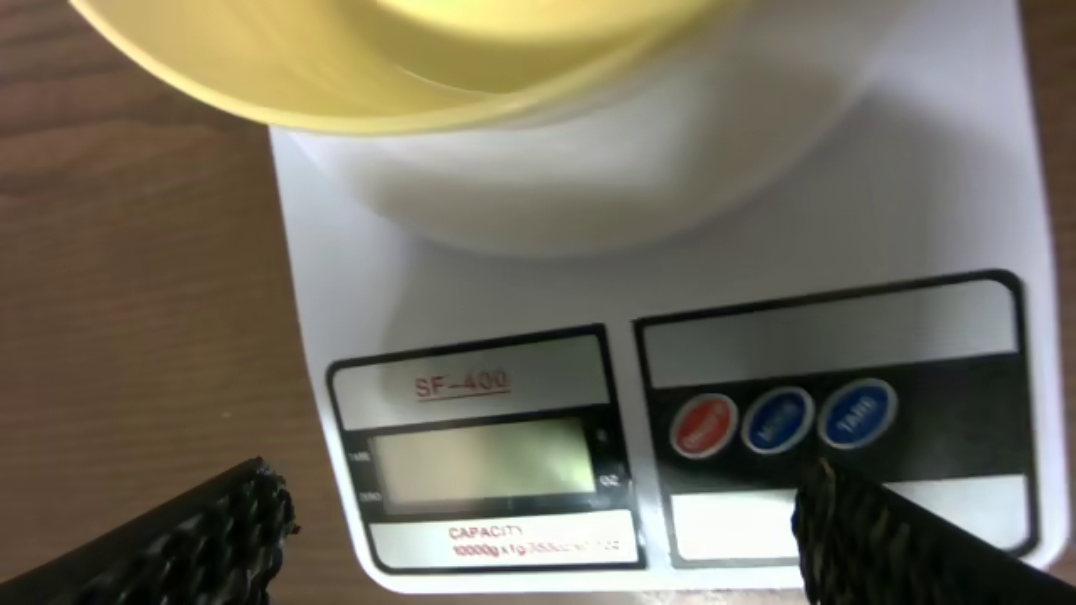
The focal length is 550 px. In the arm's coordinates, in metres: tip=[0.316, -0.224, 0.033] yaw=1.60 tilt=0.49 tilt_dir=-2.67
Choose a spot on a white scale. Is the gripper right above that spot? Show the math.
White scale: at (580, 402)
Spot straight below the gripper: (562, 456)
Gap right in the image ≈ 0.003 m
Gap up in the image ≈ 0.012 m
Image right, in the arm's axes = (cos(yaw), sin(yaw)) = (cos(1.60), sin(1.60)) = (-0.029, 1.000)
Image up, in the arm's axes = (-sin(yaw), cos(yaw)) = (-1.000, -0.029)
Move = gap right · image right + gap up · image up = 0.003 · (-0.029, 1.000) + 0.012 · (-1.000, -0.029) = (-0.012, 0.003) m
Goal = tip + move = (0.316, -0.224) + (-0.012, 0.003) = (0.304, -0.221) m
Length of the move = √((-0.012)² + 0.003²) = 0.012 m
Lined up (within 0.02 m)? 0.012 < 0.02, so yes
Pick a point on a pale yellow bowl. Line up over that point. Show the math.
Pale yellow bowl: at (330, 66)
Spot straight below the gripper: (562, 456)
Gap right in the image ≈ -0.032 m
Gap up in the image ≈ 0.071 m
Image right, in the arm's axes = (cos(yaw), sin(yaw)) = (cos(1.60), sin(1.60)) = (-0.029, 1.000)
Image up, in the arm's axes = (-sin(yaw), cos(yaw)) = (-1.000, -0.029)
Move = gap right · image right + gap up · image up = -0.032 · (-0.029, 1.000) + 0.071 · (-1.000, -0.029) = (-0.070, -0.034) m
Goal = tip + move = (0.316, -0.224) + (-0.070, -0.034) = (0.246, -0.258) m
Length of the move = √((-0.070)² + (-0.034)²) = 0.078 m
Already lined up (within 0.02 m)? 0.078 ≥ 0.02, so no
